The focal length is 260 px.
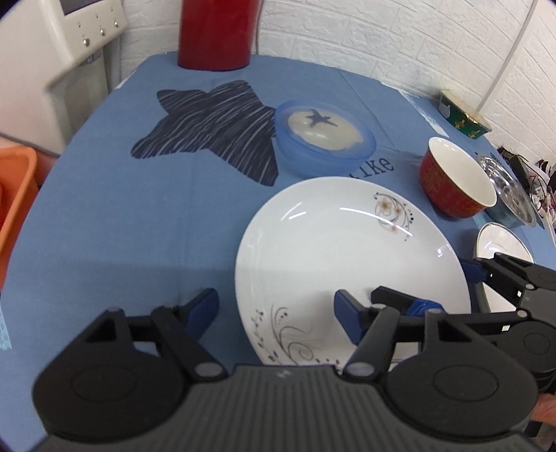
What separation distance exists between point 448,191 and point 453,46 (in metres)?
0.52

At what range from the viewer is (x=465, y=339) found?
0.223 feet

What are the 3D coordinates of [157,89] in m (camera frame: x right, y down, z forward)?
(-0.184, -0.202, 0.295)

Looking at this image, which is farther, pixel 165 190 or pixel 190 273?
pixel 165 190

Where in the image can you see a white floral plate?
[351, 250]

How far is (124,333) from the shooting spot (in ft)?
0.23

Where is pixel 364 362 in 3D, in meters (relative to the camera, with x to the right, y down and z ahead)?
(0.021, 0.036, 0.062)

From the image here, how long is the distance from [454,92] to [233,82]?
604 mm

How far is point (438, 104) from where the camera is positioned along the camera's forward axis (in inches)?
21.63

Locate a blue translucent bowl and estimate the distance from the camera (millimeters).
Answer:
[325,136], 294 millimeters

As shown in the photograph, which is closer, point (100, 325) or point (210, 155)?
point (100, 325)

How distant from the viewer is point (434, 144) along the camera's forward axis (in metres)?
0.26

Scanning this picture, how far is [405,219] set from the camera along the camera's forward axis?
20.9cm

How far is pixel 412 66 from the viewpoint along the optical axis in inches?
18.93

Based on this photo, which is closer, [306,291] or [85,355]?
[85,355]

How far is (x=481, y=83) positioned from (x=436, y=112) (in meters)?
0.24

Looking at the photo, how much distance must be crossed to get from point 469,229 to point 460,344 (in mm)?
270

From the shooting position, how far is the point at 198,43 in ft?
1.05

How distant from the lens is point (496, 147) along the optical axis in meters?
0.70

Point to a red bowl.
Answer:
(457, 177)

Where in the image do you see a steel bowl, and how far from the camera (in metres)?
(507, 190), 0.314 metres

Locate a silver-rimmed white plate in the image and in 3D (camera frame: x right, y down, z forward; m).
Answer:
(504,240), at (0.273, 0.012, 0.240)

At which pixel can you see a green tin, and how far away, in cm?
[464, 118], 44.8 cm
